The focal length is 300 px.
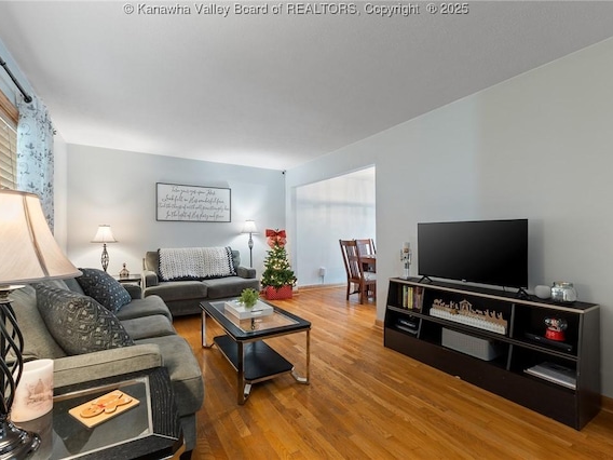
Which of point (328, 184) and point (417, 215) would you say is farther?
point (328, 184)

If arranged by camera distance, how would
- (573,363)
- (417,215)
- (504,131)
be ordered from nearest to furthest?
(573,363), (504,131), (417,215)

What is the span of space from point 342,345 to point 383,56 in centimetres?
260

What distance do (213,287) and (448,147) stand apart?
10.7ft

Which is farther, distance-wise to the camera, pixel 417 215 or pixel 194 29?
pixel 417 215

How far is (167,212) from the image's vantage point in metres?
4.81

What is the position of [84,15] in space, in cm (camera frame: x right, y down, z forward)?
(-127, -122, 167)

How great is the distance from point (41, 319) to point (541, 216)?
10.6 ft

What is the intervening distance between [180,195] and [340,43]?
3.79m

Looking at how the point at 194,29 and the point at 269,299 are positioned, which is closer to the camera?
the point at 194,29

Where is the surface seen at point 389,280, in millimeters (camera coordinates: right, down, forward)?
(919, 565, 3418)

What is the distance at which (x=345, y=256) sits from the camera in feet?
17.1

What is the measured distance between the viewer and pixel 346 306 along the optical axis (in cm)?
474

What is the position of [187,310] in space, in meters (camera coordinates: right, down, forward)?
(-1.60, 1.07, 3.96)

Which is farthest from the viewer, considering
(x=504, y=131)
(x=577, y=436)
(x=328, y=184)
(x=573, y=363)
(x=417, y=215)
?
(x=328, y=184)

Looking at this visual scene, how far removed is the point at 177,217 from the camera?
489 cm

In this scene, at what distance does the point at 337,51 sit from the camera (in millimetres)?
2058

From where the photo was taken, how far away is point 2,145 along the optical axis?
2248 mm

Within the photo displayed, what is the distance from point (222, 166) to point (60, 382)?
453 cm

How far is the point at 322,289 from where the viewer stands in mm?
6011

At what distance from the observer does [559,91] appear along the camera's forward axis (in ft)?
7.37

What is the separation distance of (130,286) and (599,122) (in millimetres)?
4237

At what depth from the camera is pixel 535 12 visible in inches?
68.8
